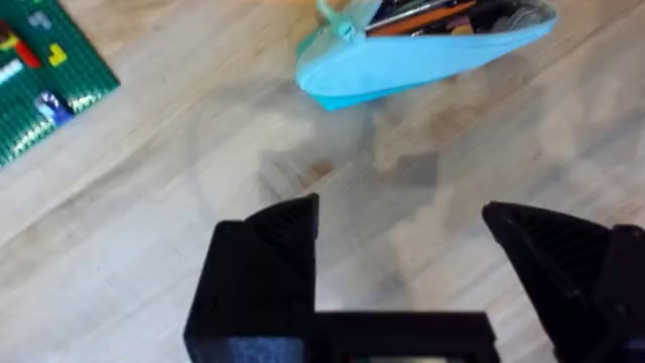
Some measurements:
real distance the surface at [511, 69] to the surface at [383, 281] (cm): 27.3
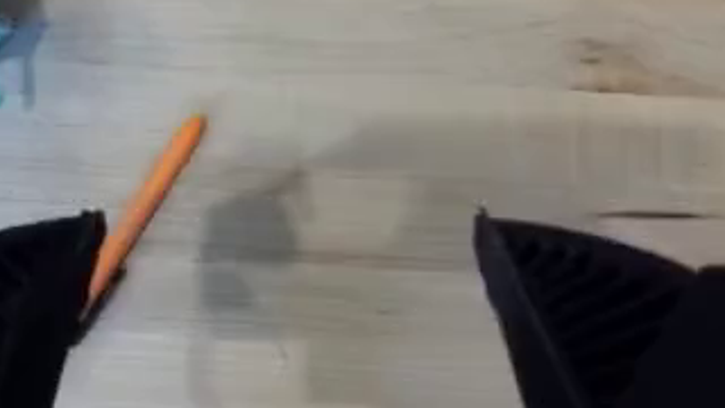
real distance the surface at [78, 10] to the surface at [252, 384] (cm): 20.2
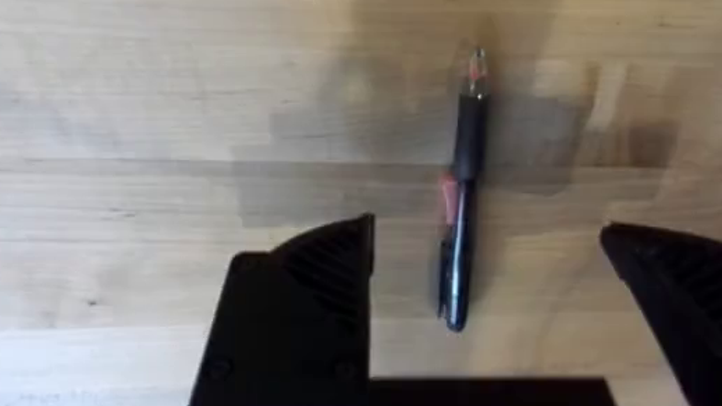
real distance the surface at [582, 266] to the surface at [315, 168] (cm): 14.3
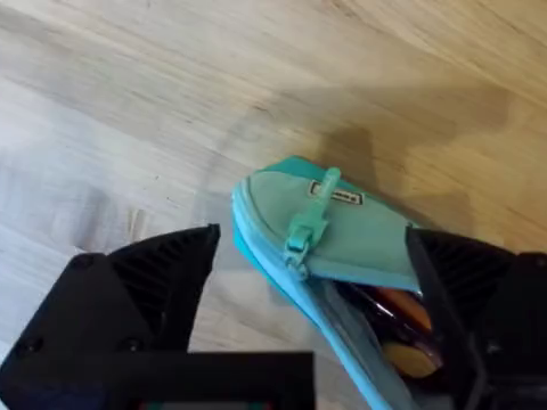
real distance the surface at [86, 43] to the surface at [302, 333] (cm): 25.5
